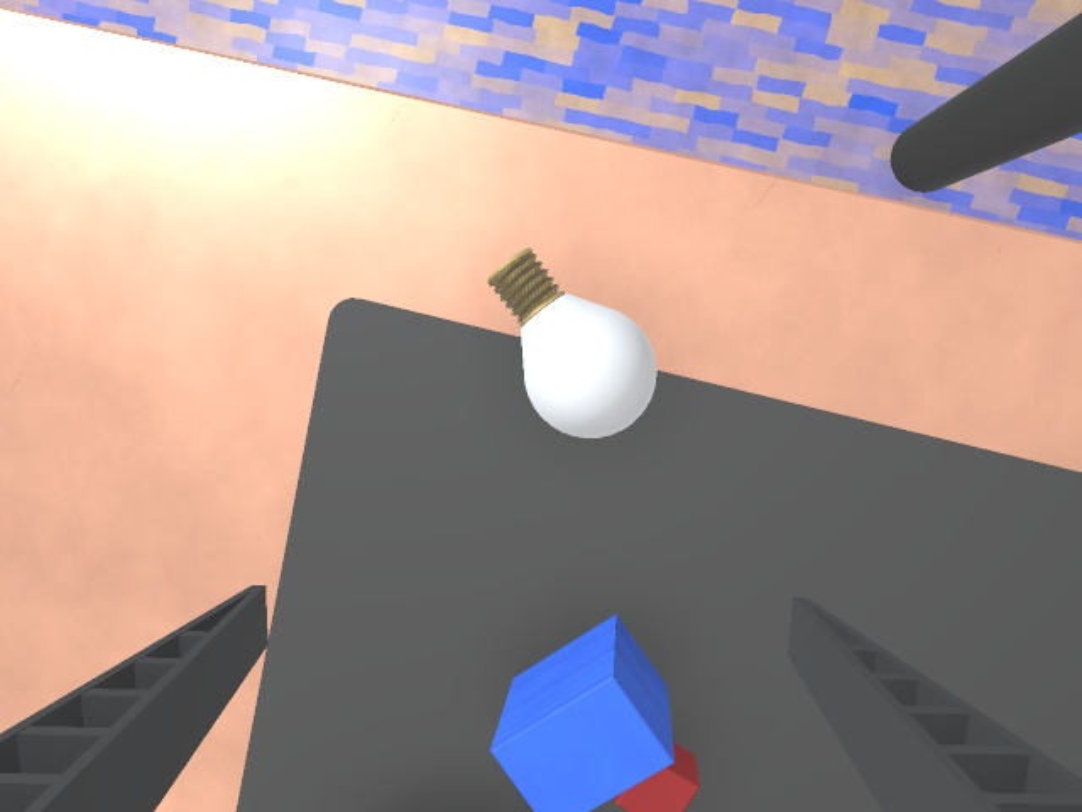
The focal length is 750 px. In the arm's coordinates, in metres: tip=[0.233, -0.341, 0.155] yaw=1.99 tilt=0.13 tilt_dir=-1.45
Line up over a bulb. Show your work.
Bulb: at (575, 354)
Going straight down, the gripper lands at: (590, 435)
Error right in the picture: about -0.004 m
Error up in the picture: about 0.042 m
Picture right, in the arm's axes = (cos(yaw), sin(yaw)) = (cos(1.99), sin(1.99)) = (-0.407, 0.913)
Picture up, in the arm's axes = (-sin(yaw), cos(yaw)) = (-0.913, -0.407)
Move = error right * picture right + error up * picture up = -0.004 * (-0.407, 0.913) + 0.042 * (-0.913, -0.407) = (-0.037, -0.021) m
Goal = tip + move = (0.233, -0.341) + (-0.037, -0.021) = (0.196, -0.362) m
Length of the move = sqrt((-0.037)^2 + (-0.021)^2) = 0.043 m
Lined up before moving (within 0.02 m)? 0.043 >= 0.02, so no
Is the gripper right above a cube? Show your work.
Cube: at (665, 787)
Going straight down, the gripper lands at: (590, 435)
Error right in the picture: about 0.042 m
Error up in the picture: about -0.163 m
Picture right, in the arm's axes = (cos(yaw), sin(yaw)) = (cos(1.99), sin(1.99)) = (-0.407, 0.913)
Picture up, in the arm's axes = (-sin(yaw), cos(yaw)) = (-0.913, -0.407)
Move = error right * picture right + error up * picture up = 0.042 * (-0.407, 0.913) + (-0.163) * (-0.913, -0.407) = (0.132, 0.105) m
Goal = tip + move = (0.233, -0.341) + (0.132, 0.105) = (0.365, -0.236) m
Length of the move = sqrt(0.132^2 + 0.105^2) = 0.169 m
Lined up (within 0.02 m)? 0.169 >= 0.02, so no
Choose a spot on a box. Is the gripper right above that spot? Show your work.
Box: at (585, 723)
Going straight down, the gripper lands at: (590, 435)
Error right in the picture: about 0.005 m
Error up in the picture: about -0.113 m
Picture right, in the arm's axes = (cos(yaw), sin(yaw)) = (cos(1.99), sin(1.99)) = (-0.407, 0.913)
Picture up, in the arm's axes = (-sin(yaw), cos(yaw)) = (-0.913, -0.407)
Move = error right * picture right + error up * picture up = 0.005 * (-0.407, 0.913) + (-0.113) * (-0.913, -0.407) = (0.101, 0.051) m
Goal = tip + move = (0.233, -0.341) + (0.101, 0.051) = (0.334, -0.290) m
Length of the move = sqrt(0.101^2 + 0.051^2) = 0.113 m
Lined up (within 0.02 m)? 0.113 >= 0.02, so no
